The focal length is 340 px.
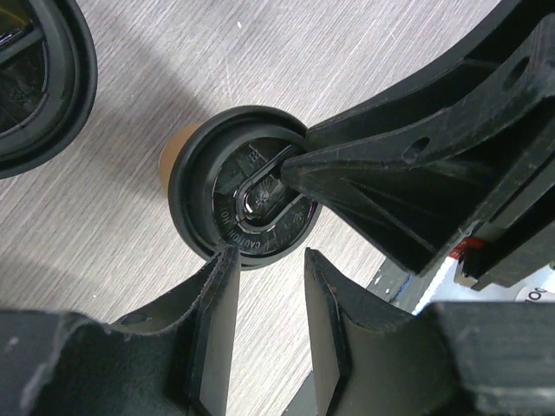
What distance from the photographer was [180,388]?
0.208 ft

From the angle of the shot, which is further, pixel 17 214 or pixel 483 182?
pixel 17 214

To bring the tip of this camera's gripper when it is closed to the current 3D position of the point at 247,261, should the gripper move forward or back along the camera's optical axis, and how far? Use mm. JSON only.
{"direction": "forward", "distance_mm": 25}

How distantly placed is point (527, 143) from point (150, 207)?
22.5 cm

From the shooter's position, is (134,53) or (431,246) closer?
(431,246)

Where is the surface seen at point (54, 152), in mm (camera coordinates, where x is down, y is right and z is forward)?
(-22, -86, 129)

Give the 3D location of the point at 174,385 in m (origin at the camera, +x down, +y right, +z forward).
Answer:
(0.032, -0.019, 0.061)

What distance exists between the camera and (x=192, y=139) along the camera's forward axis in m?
0.156

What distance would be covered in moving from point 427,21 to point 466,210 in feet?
1.030

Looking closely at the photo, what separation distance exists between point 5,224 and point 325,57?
263 mm

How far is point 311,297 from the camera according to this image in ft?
0.374

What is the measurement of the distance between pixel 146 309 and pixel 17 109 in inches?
3.42

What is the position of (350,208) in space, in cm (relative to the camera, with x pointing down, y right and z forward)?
(-0.1, 3.4, 16.0)

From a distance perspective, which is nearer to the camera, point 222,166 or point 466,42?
point 466,42

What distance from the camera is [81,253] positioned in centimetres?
22.8

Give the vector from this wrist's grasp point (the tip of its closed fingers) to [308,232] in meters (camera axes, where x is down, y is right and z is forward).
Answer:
(-0.006, 0.020, 0.035)

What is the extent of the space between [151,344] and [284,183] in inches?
5.15

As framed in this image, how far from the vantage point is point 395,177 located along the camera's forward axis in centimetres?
12.8

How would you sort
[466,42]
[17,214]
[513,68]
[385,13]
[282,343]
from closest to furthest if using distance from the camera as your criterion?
[513,68]
[466,42]
[17,214]
[385,13]
[282,343]

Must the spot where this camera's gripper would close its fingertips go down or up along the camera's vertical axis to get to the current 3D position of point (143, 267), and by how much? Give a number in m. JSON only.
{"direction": "down", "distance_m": 0.025}

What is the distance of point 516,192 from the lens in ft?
0.290

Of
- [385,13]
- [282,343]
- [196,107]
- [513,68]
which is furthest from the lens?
[282,343]

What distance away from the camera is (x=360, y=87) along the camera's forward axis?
12.50 inches

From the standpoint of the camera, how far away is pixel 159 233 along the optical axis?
253 millimetres

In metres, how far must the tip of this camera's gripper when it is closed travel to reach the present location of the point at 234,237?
0.027

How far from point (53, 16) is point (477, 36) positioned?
140 mm

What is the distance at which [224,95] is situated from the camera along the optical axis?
252 mm
